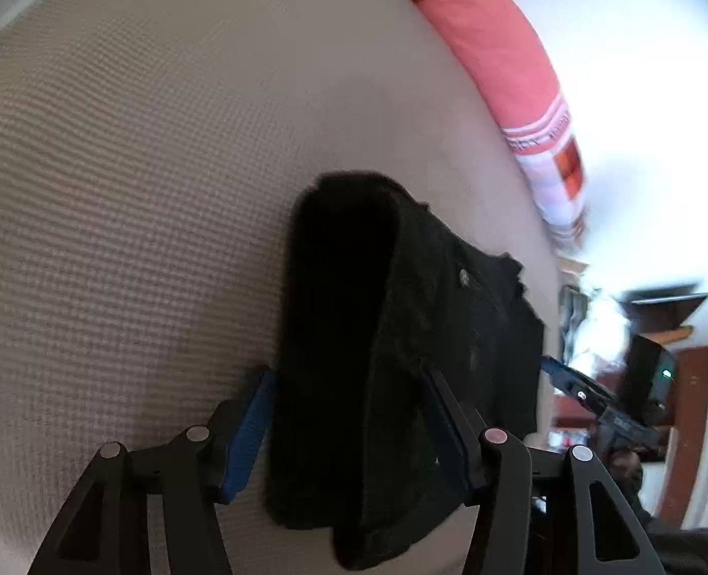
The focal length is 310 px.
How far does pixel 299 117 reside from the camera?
0.436ft

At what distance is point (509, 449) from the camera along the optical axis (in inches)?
2.64

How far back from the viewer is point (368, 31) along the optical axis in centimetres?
19.4

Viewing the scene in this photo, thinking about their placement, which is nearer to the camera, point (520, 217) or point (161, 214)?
point (161, 214)

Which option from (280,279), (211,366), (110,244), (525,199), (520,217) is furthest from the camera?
(525,199)

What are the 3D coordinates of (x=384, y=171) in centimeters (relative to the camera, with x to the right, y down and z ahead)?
(1.9, -7.0, 18.0)

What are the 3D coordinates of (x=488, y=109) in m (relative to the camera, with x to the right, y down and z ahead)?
(0.241, -0.318, 0.457)

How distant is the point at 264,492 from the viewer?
10.1 cm

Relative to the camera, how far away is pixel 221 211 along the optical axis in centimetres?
10.1

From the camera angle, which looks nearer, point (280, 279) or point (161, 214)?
point (161, 214)

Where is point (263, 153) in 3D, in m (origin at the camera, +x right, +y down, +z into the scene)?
(-0.037, -0.055, 0.116)

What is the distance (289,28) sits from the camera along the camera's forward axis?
131 millimetres

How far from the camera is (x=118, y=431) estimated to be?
6.6 cm

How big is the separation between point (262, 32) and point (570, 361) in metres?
1.393

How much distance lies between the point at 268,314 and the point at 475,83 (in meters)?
0.536

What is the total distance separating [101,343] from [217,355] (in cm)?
4.0

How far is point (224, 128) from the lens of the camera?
103mm

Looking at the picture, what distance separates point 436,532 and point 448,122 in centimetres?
38.4

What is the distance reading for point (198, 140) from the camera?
95 mm

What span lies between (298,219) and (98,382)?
0.096 meters

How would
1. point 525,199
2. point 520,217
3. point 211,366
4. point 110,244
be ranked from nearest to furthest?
point 110,244, point 211,366, point 520,217, point 525,199

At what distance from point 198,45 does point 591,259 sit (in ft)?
4.641

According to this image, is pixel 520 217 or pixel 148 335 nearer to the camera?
pixel 148 335
